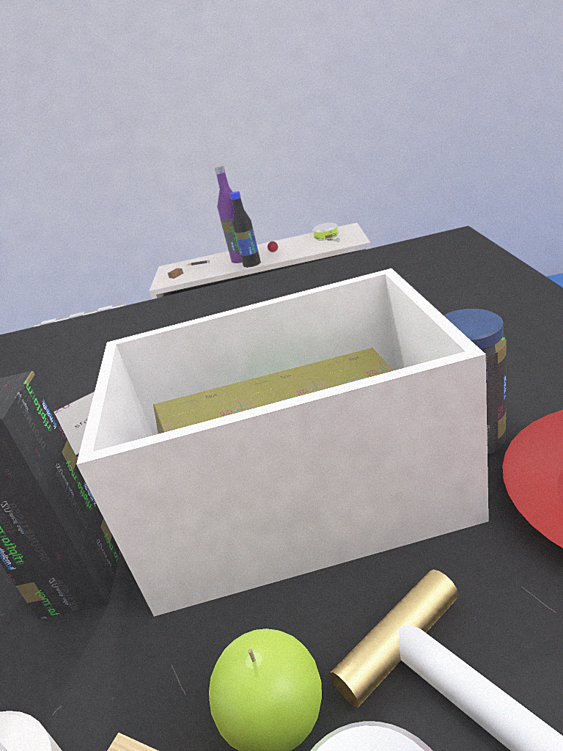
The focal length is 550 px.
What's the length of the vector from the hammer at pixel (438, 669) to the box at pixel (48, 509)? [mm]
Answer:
304 mm.
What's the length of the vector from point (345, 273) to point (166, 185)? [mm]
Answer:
1809 mm.
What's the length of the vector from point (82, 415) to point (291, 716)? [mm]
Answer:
427 mm.
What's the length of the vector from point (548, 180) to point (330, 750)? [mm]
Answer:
2954 mm.
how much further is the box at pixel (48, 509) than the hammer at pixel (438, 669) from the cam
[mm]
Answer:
69 mm.
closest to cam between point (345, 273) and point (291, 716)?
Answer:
Point (291, 716).
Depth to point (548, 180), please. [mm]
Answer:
2673 mm.
